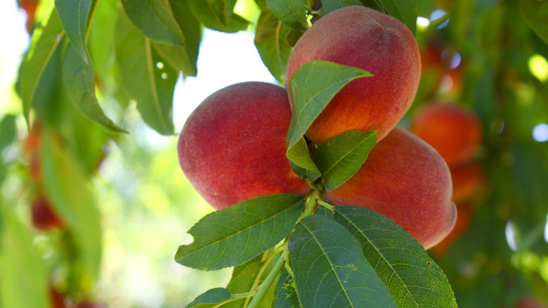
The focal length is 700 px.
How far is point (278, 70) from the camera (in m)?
0.471
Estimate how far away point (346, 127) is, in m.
0.358
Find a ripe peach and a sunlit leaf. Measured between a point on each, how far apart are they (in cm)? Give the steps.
Ripe peach: pixel (366, 54), depth ≈ 35.2 cm
Sunlit leaf: pixel (241, 232), depth ≈ 36.0 cm
Difference in the image plane ≈ 11.0 cm
Depth difference = 36.0 - 35.2 = 0.8 cm
Straight-line distance = √(difference in the image plane² + depth difference²) = √(11.0² + 0.8²) = 11.0 cm
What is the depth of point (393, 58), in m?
0.354
